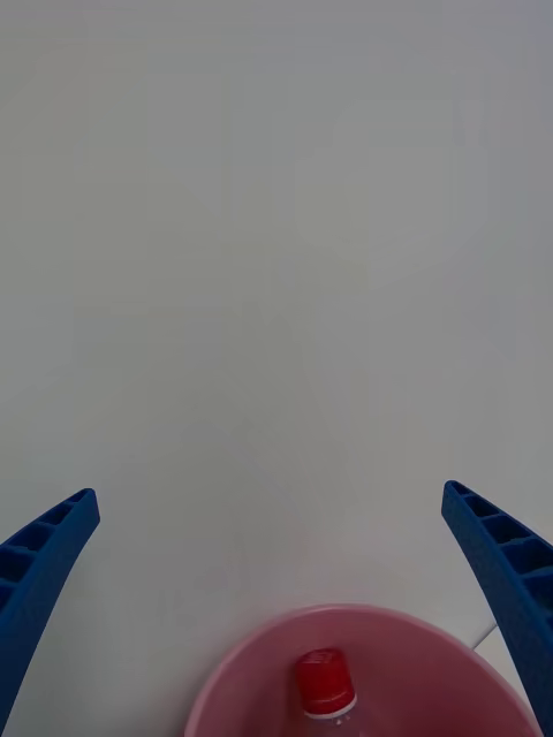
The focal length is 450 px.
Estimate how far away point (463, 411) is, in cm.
34.2
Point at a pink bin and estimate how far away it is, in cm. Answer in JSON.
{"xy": [406, 676], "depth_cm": 26.5}
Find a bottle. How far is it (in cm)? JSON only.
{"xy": [328, 699], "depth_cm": 25.5}
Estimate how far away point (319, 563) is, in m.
0.278
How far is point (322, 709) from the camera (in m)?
0.254
